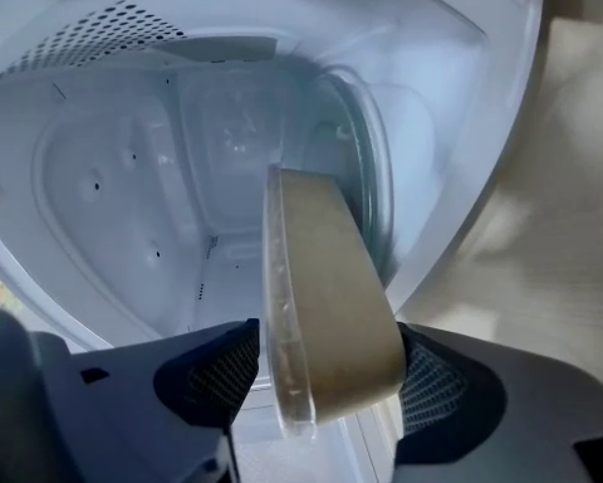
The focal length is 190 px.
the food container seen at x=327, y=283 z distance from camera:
3.1 inches
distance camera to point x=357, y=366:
2.8 inches
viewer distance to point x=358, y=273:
3.2 inches
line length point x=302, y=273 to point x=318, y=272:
0.3 inches
